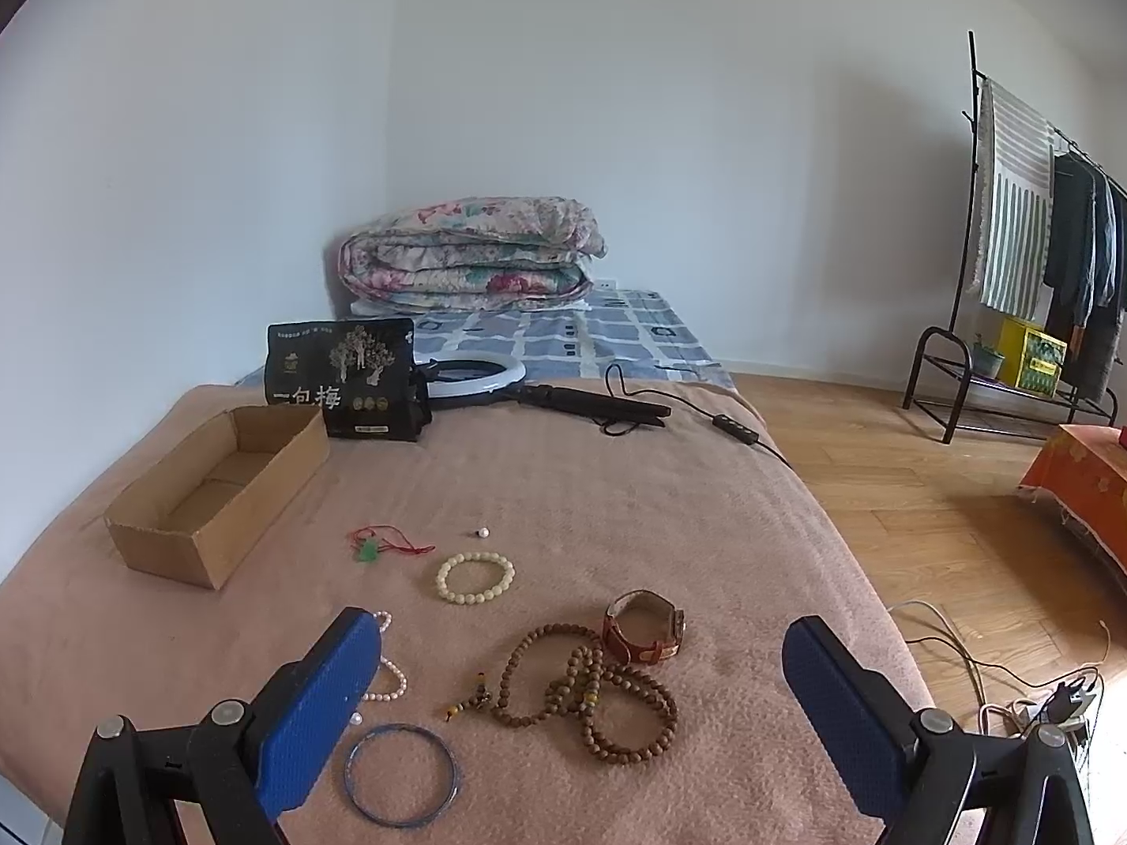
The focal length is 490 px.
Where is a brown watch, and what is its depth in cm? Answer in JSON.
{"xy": [659, 651], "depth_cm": 30.3}
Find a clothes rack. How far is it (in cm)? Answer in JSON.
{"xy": [957, 369], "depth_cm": 141.9}
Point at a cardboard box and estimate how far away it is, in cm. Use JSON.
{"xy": [185, 522], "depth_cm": 39.8}
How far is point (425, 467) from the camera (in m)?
0.52
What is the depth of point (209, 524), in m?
0.31
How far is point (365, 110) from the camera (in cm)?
115.3
